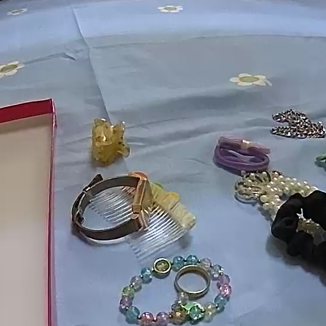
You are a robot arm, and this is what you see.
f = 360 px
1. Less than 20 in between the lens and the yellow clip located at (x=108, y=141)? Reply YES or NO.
YES.
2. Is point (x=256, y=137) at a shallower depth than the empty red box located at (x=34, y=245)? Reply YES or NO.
NO.
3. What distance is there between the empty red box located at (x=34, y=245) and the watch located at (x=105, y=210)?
About 2.4 in.
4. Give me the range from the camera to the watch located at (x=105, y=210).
About 11.1 in.
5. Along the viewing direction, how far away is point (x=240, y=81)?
About 17.8 in.
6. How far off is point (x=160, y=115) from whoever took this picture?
About 15.1 in.
